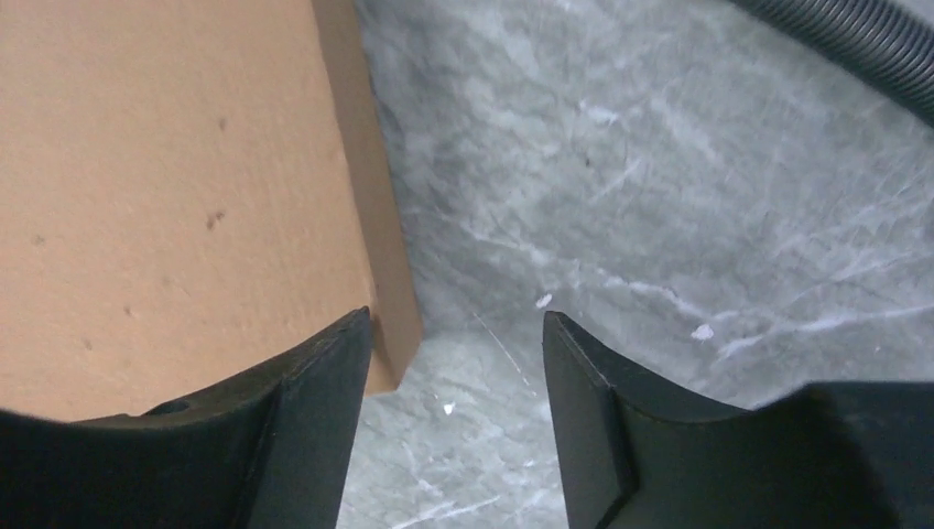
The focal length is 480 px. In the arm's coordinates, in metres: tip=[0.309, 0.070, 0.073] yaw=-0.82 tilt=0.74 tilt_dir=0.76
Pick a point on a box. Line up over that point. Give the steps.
Box: pixel (203, 236)
Spot straight below the gripper: (465, 284)
Error right in the image ≈ -0.079 m
Error up in the image ≈ 0.027 m
Image right, in the arm's axes = (cos(yaw), sin(yaw)) = (cos(-0.82), sin(-0.82)) = (0.682, -0.731)
Image up, in the arm's axes = (-sin(yaw), cos(yaw)) = (0.731, 0.682)
Move = error right × image right + error up × image up = -0.079 × (0.682, -0.731) + 0.027 × (0.731, 0.682) = (-0.034, 0.076) m
New position = tip + move = (0.309, 0.070) + (-0.034, 0.076) = (0.275, 0.146) m
Length of the move = √((-0.034)² + 0.076²) = 0.083 m
Lined up already (within 0.02 m)? 0.083 ≥ 0.02, so no
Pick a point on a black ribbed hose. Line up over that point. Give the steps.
Black ribbed hose: pixel (864, 33)
Spot straight below the gripper: (465, 284)
Error right in the image ≈ 0.155 m
Error up in the image ≈ 0.102 m
Image right, in the arm's axes = (cos(yaw), sin(yaw)) = (cos(-0.82), sin(-0.82)) = (0.682, -0.731)
Image up, in the arm's axes = (-sin(yaw), cos(yaw)) = (0.731, 0.682)
Move = error right × image right + error up × image up = 0.155 × (0.682, -0.731) + 0.102 × (0.731, 0.682) = (0.180, -0.044) m
New position = tip + move = (0.309, 0.070) + (0.180, -0.044) = (0.489, 0.026) m
Length of the move = √(0.180² + (-0.044)²) = 0.185 m
Lined up already (within 0.02 m)? 0.185 ≥ 0.02, so no
